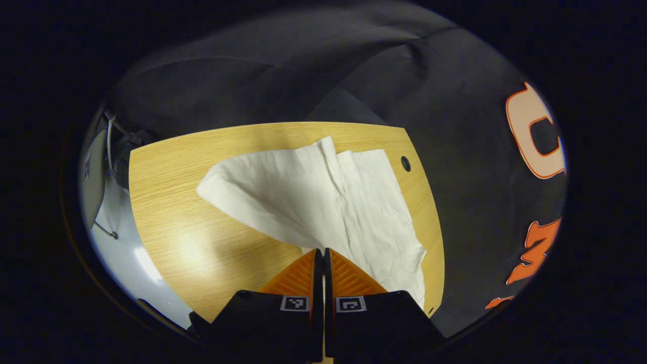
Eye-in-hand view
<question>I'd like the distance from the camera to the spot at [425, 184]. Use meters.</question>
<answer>About 0.536 meters.</answer>
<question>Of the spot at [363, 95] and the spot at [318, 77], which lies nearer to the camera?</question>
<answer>The spot at [318, 77].</answer>
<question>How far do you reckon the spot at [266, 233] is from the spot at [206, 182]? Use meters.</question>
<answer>About 0.111 meters.</answer>
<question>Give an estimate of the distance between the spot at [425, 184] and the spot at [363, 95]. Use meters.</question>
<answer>About 0.444 meters.</answer>
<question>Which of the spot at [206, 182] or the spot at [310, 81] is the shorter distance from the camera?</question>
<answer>The spot at [206, 182].</answer>
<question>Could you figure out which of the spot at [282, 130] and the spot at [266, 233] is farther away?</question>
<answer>The spot at [282, 130].</answer>
